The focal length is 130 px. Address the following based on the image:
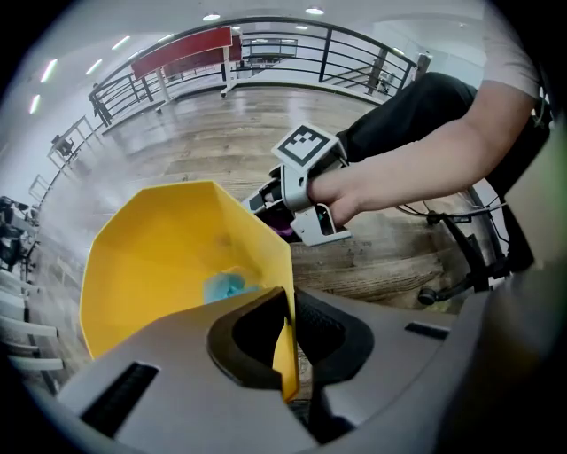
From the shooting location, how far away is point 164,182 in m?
0.482

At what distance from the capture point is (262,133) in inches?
26.91

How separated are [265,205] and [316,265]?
0.879 feet

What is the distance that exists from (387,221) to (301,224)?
1.617 feet

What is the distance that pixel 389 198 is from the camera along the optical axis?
141 millimetres

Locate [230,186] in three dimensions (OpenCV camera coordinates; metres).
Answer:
(-0.202, -0.142, 0.485)

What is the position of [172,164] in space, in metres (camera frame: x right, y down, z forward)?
(-0.574, -0.305, 0.539)

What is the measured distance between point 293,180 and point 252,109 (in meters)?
1.167

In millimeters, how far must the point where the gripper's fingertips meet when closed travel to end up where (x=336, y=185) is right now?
124

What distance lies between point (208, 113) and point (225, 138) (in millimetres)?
573

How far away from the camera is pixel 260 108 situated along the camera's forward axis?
89.3cm

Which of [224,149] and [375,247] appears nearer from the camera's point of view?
[375,247]

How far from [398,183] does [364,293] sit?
34.4cm

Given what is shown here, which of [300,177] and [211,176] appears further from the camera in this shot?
[211,176]

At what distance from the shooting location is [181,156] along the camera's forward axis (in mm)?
567

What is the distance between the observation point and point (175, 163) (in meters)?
0.541

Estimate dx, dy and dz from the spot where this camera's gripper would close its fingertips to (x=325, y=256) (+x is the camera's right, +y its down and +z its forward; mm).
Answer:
(119, 47, 275)

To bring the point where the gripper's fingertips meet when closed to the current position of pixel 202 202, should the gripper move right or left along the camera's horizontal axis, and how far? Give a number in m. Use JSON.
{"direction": "left", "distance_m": 0.111}

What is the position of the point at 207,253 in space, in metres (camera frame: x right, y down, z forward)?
(-0.117, 0.046, 0.187)

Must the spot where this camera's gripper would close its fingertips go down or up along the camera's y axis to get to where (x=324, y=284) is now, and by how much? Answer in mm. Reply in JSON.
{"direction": "down", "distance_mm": 117}

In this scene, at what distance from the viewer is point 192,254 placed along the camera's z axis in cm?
17.5

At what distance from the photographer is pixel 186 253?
0.555 feet

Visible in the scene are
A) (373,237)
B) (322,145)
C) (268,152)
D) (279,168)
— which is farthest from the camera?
(268,152)

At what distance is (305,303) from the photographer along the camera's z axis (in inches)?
3.12

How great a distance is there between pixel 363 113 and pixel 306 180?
6.067 feet

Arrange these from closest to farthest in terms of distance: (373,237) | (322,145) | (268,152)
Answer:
(322,145)
(373,237)
(268,152)

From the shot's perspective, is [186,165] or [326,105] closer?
[186,165]
